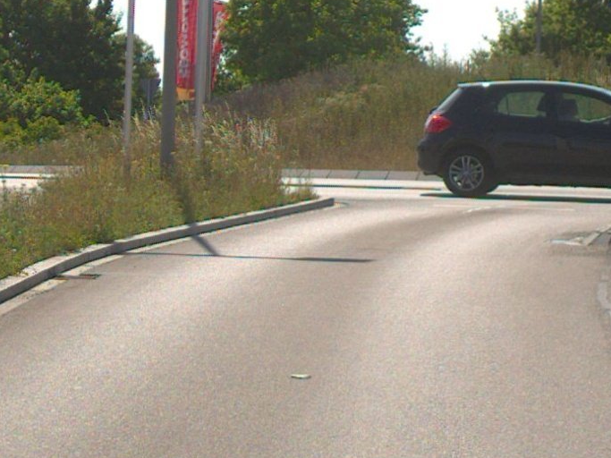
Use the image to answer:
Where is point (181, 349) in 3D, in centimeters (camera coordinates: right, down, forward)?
(-68, 65, 1672)

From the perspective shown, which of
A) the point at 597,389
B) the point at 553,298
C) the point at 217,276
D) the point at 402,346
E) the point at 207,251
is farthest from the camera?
the point at 207,251

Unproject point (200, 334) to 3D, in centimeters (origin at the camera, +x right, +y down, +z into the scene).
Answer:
(-60, 60, 1761)

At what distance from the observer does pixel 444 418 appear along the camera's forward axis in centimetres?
1360

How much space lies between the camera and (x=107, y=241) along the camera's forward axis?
23871 millimetres

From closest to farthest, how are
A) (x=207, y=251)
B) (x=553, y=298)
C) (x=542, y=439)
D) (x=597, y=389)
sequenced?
(x=542, y=439)
(x=597, y=389)
(x=553, y=298)
(x=207, y=251)

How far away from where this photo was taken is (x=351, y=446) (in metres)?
12.5

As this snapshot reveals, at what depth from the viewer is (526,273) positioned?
23.3m

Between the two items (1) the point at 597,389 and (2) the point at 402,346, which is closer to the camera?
(1) the point at 597,389

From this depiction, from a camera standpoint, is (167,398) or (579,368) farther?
(579,368)

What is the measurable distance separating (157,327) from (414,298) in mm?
3066

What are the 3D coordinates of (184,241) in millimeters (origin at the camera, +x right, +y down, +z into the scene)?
(-1026, 113, 26076)

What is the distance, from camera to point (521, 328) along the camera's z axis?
18.1 m

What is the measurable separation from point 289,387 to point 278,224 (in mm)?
14447

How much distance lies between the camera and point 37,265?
20939mm

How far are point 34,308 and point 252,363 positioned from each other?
3429mm

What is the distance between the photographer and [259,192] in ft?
101

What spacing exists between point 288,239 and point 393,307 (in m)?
7.42

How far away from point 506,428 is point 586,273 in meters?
10.0

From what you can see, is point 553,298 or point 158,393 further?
point 553,298

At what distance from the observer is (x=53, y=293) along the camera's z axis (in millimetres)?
20289

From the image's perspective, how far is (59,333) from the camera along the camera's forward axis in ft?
57.4

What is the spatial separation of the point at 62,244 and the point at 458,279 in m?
2.94
